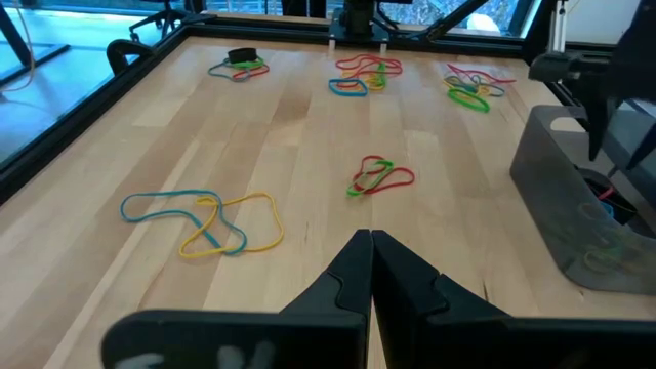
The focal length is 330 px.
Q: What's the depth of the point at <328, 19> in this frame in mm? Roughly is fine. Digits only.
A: 764
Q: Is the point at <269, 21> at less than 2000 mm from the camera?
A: Yes.
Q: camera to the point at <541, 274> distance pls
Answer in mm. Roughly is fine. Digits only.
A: 307
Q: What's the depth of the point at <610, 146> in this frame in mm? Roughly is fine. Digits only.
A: 402
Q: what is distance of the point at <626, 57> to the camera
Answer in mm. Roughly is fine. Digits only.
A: 269
